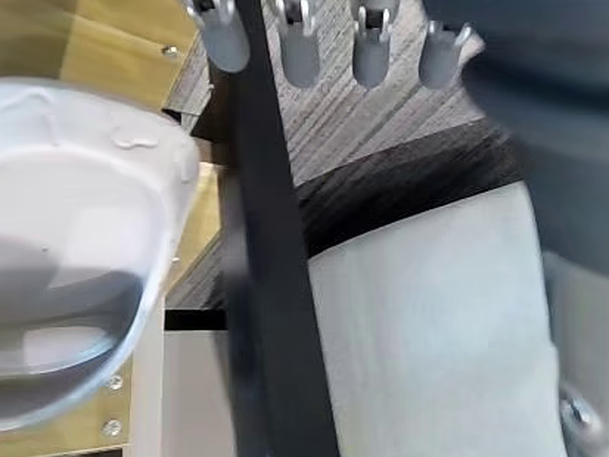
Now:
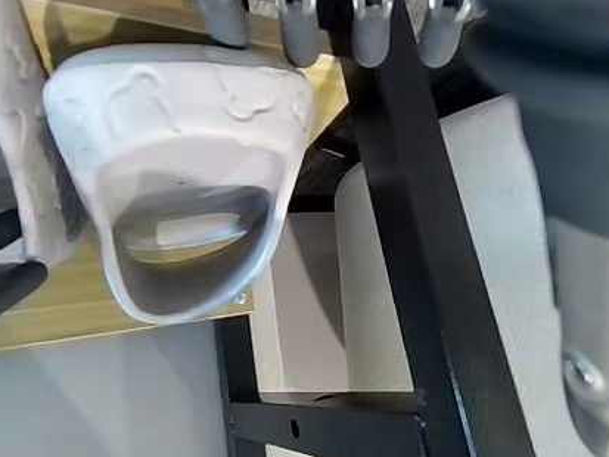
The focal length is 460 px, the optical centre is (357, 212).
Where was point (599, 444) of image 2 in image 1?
on the gripper
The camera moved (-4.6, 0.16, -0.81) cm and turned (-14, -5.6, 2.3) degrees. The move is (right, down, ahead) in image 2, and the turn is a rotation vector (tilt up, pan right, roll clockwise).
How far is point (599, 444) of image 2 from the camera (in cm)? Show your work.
Same point in image 1: it moves with the camera, so can't triangulate
Depth ≈ 10.8 cm
